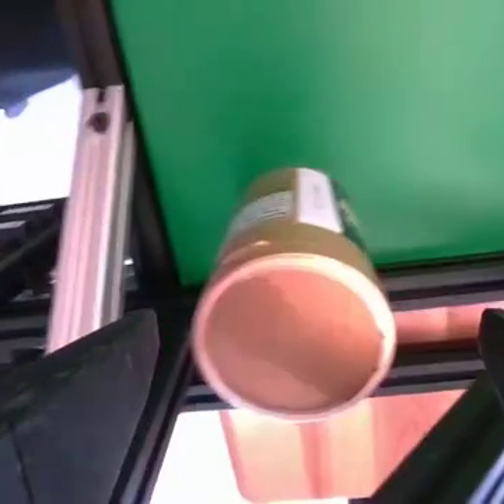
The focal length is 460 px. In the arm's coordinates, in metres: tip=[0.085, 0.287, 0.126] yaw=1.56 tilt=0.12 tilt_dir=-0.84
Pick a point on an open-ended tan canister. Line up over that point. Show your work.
Open-ended tan canister: pixel (289, 300)
Where the gripper would land: (328, 296)
Gap right in the image ≈ -0.011 m
Gap up in the image ≈ -0.002 m
Image right, in the arm's axes = (cos(yaw), sin(yaw)) = (cos(1.56), sin(1.56)) = (0.011, 1.000)
Image up, in the arm's axes = (-sin(yaw), cos(yaw)) = (-1.000, 0.011)
Move = gap right × image right + gap up × image up = -0.011 × (0.011, 1.000) + (-0.002) × (-1.000, 0.011) = (0.002, -0.011) m
Goal = tip + move = (0.085, 0.287) + (0.002, -0.011) = (0.087, 0.276) m
Distance to move = √(0.002² + (-0.011)²) = 0.011 m
Lined up before moving (within 0.02 m)? 0.011 < 0.02, so yes
